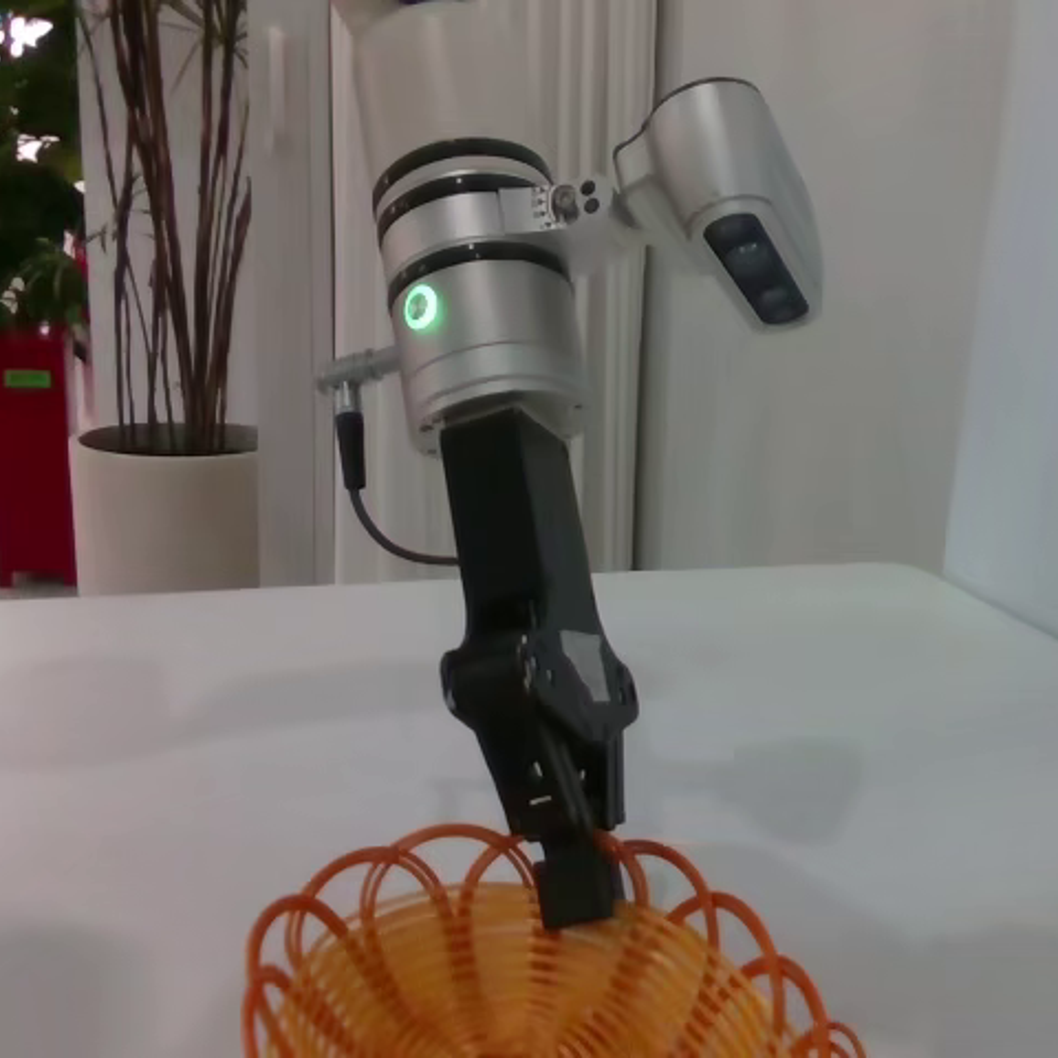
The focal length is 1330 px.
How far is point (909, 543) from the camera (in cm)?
107.4
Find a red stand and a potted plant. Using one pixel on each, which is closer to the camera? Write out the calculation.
Red stand: at (25, 364), depth ≈ 271.7 cm
Potted plant: at (162, 479), depth ≈ 193.7 cm
Depths: 193.7 < 271.7
Answer: potted plant
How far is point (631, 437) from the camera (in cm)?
162.3
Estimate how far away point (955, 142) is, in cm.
100.3
